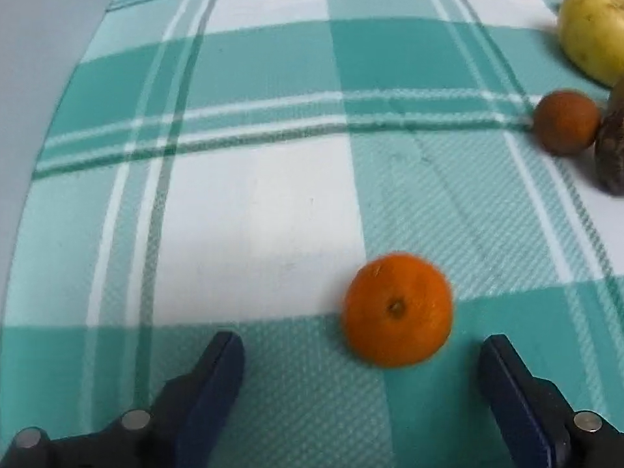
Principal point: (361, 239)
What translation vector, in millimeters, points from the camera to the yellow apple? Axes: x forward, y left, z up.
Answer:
(172, -138, 109)
